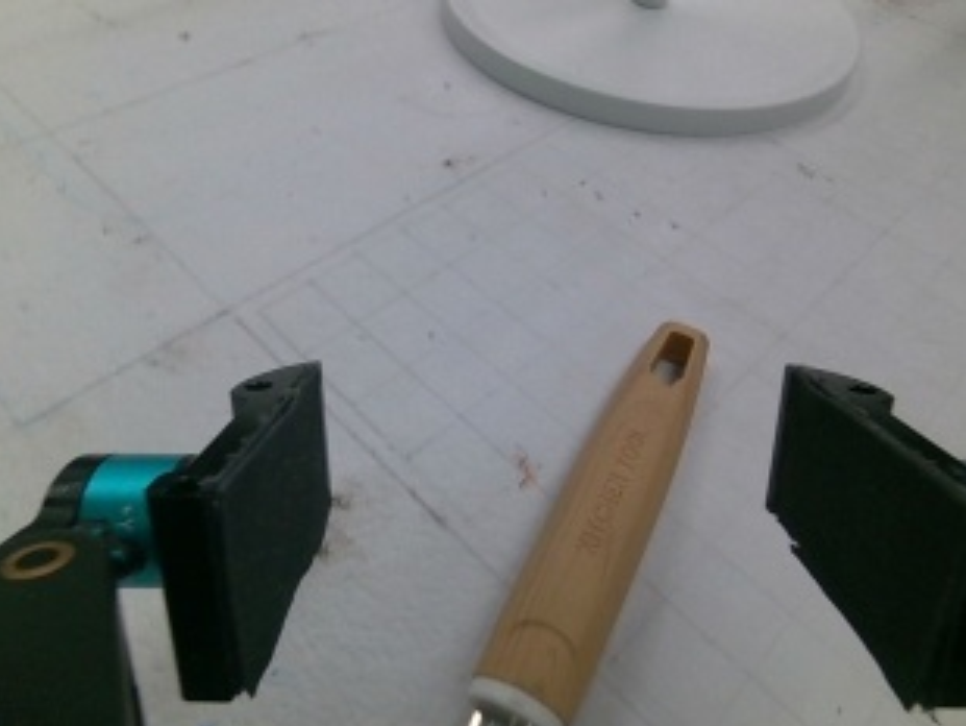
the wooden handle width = 2.2 cm
